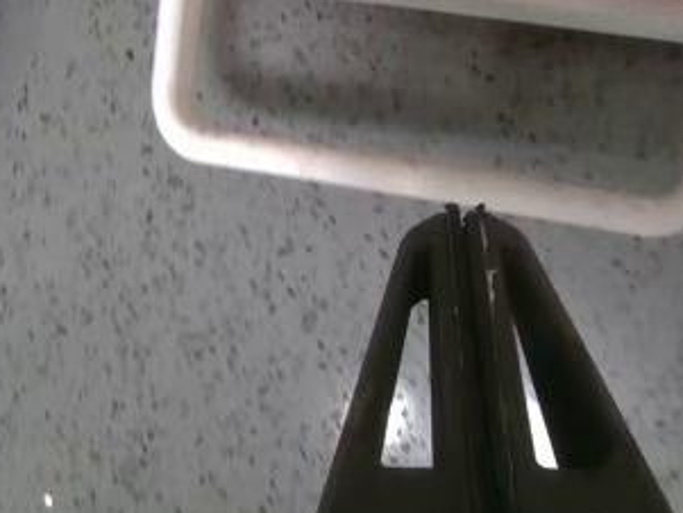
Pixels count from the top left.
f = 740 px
Between the handle at (275, 148) and the surface at (300, 466), how far is it, in cm? Leave out the unit.
11.6
Which is the far one, the surface at (650, 19) or the handle at (275, 148)?
handle at (275, 148)
Report the depth value at the surface at (300, 466). I need it in cm. Leave out the unit.
25.5
Tell me the distance from the viewpoint to the surface at (32, 332). I need it in cm. Leave out the unit.
27.4
